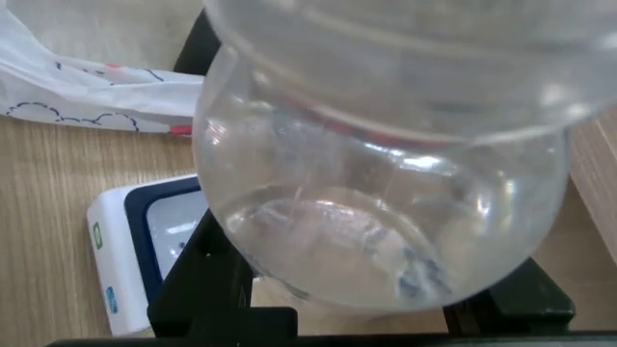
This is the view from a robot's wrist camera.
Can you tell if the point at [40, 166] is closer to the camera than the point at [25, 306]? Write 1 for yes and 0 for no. 0
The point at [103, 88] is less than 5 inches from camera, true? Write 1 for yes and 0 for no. 0
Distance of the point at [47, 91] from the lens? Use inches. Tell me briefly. The camera is 8.5 inches from the point at [47, 91].
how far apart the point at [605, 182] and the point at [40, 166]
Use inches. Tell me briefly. Best guess: 17.1 inches.
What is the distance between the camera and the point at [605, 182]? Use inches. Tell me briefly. Roughly 9.1 inches.
